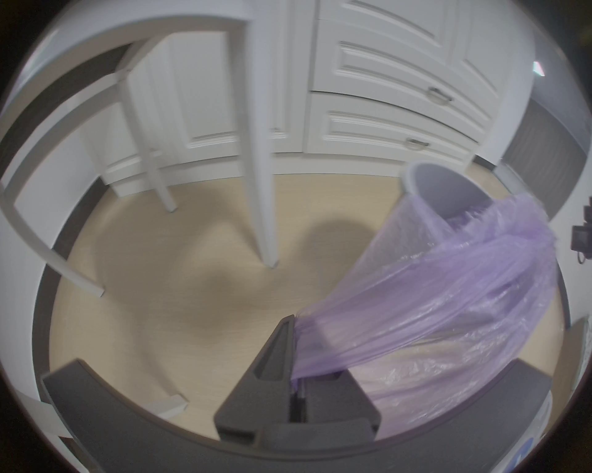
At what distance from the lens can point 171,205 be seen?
39.9 centimetres

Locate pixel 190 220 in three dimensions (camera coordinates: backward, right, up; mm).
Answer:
(-396, -296, 48)

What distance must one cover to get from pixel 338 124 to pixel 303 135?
0.103 meters

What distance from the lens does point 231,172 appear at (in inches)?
19.36

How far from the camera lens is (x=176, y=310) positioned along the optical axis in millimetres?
258

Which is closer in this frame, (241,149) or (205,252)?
(241,149)

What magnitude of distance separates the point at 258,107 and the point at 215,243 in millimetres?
321

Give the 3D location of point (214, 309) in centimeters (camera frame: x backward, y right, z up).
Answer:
(-26.9, -15.5, -13.8)

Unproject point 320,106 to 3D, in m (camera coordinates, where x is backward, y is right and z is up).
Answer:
(-0.341, 0.063, 0.342)

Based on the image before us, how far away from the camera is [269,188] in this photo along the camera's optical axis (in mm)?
177

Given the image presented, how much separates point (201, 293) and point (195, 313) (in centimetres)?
4.3

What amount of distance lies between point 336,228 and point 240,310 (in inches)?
11.25

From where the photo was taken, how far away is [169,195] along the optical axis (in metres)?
0.380

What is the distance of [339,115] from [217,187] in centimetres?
42.9

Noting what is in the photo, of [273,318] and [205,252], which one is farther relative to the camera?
[205,252]

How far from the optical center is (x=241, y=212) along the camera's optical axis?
16.25 inches

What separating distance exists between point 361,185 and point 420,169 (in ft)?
1.217

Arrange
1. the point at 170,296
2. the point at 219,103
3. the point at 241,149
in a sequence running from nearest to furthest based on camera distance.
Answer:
1. the point at 241,149
2. the point at 170,296
3. the point at 219,103

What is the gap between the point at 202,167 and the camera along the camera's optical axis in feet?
1.483

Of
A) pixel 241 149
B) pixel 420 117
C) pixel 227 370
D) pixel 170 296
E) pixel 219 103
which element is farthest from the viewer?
pixel 420 117

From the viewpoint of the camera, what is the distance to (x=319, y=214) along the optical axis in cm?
42.0

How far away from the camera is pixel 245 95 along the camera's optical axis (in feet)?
0.298

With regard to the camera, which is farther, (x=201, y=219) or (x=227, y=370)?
(x=201, y=219)
